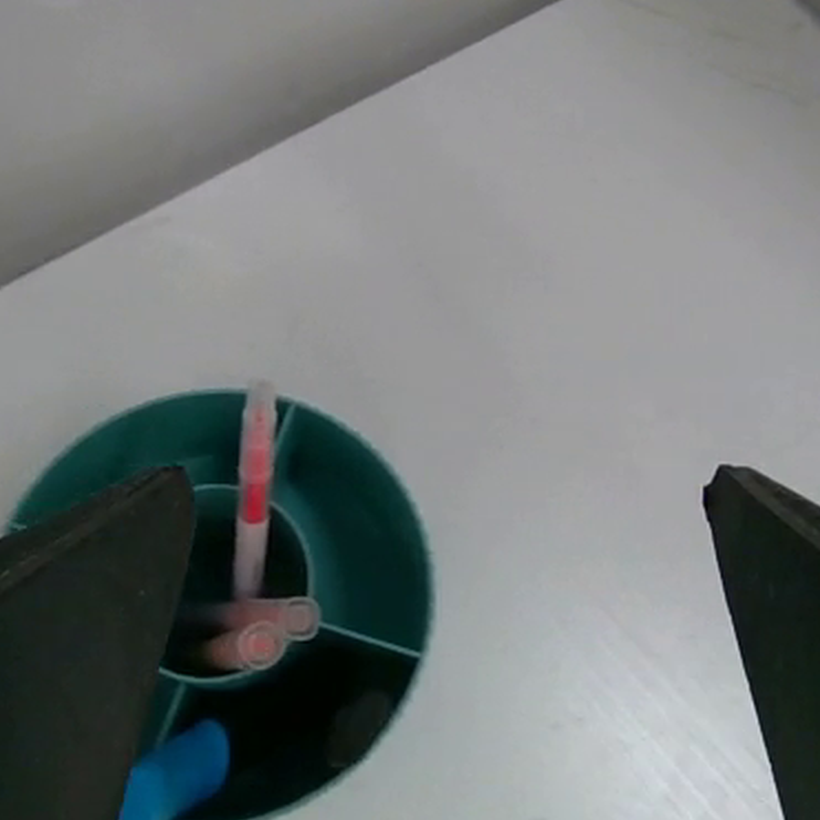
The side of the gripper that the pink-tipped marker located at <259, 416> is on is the left.
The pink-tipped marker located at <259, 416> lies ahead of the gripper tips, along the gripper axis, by 7.3 cm.
